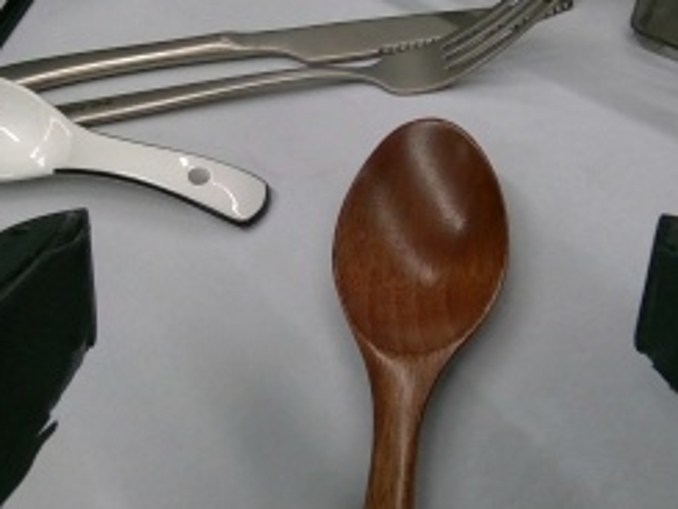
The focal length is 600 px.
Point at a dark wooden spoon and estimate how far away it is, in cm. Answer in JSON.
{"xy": [416, 258], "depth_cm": 14.3}
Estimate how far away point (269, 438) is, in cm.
13.0
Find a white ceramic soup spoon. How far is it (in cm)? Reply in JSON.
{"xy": [34, 139], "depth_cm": 19.9}
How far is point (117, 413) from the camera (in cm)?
14.1
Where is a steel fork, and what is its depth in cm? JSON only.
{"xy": [383, 70], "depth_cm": 20.3}
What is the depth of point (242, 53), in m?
0.225
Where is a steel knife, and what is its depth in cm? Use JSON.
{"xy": [217, 51], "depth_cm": 22.7}
